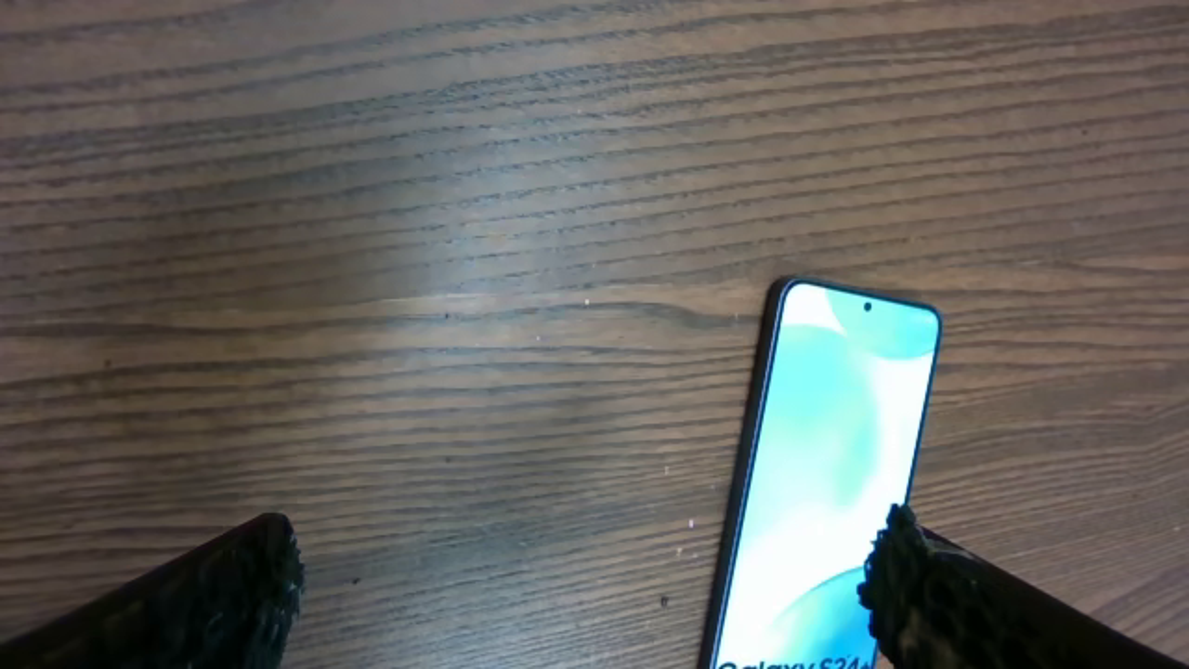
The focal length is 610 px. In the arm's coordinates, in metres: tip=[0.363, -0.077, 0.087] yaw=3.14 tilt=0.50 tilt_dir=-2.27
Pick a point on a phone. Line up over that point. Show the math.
Phone: at (848, 341)
Spot straight below the gripper: (489, 422)
Error right in the image ≈ 0.127 m
Error up in the image ≈ 0.023 m
Image right, in the arm's axes = (cos(yaw), sin(yaw)) = (cos(3.14), sin(3.14)) = (-1.000, 0.002)
Image up, in the arm's axes = (-sin(yaw), cos(yaw)) = (-0.002, -1.000)
Move = error right × image right + error up × image up = 0.127 × (-1.000, 0.002) + 0.023 × (-0.002, -1.000) = (-0.127, -0.023) m
New position = tip + move = (0.363, -0.077) + (-0.127, -0.023) = (0.236, -0.100) m
Distance to move = √((-0.127)² + (-0.023)²) = 0.129 m
Already lined up (within 0.02 m)? 0.129 ≥ 0.02, so no
